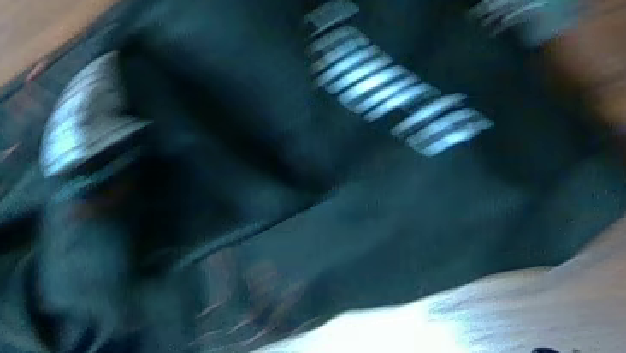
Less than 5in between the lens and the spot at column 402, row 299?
No
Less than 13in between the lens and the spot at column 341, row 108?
Yes
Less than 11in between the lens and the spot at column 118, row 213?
Yes
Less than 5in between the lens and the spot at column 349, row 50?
No
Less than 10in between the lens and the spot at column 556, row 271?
Yes
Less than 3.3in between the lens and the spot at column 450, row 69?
No
